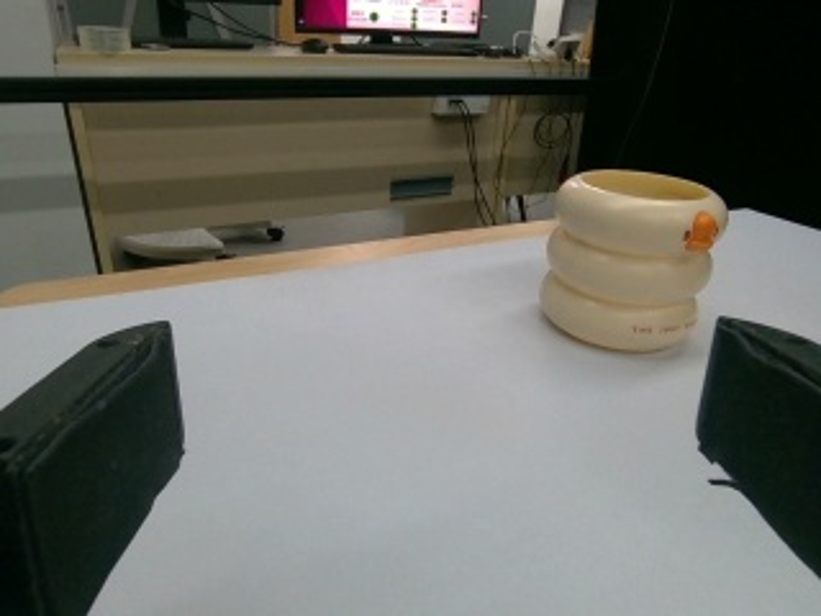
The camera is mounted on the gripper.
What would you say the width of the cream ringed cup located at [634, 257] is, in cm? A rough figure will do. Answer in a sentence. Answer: Measured across, the cream ringed cup located at [634, 257] comes to 10 cm.
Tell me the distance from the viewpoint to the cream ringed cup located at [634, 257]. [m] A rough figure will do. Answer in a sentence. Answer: The camera sees the cream ringed cup located at [634, 257] at a depth of 0.33 m.
